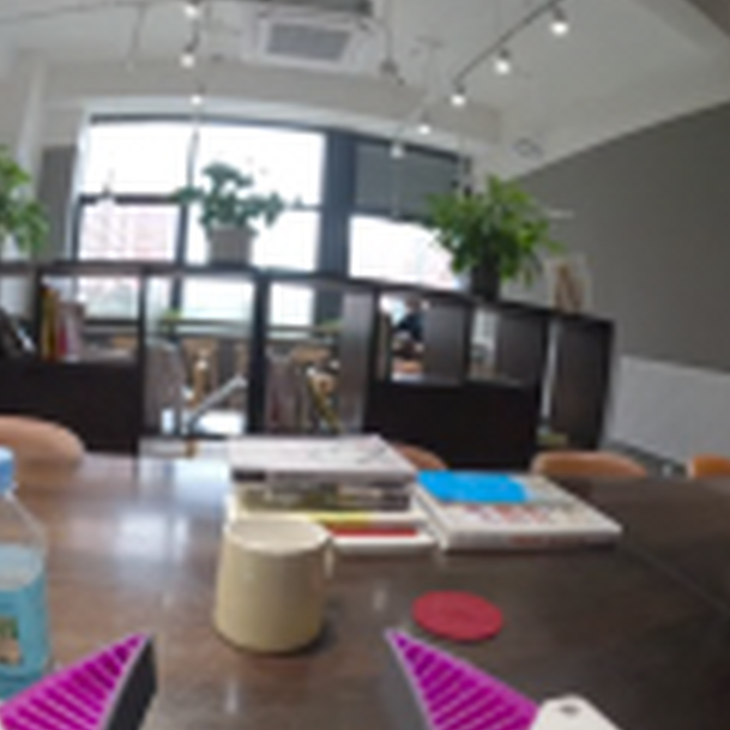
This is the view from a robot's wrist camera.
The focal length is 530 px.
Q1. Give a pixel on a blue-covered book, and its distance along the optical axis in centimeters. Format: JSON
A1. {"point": [515, 509], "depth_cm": 70}

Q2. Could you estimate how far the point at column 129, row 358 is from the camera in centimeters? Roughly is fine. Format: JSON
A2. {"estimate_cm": 157}

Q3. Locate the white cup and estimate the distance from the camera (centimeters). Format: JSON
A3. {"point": [274, 582], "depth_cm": 36}

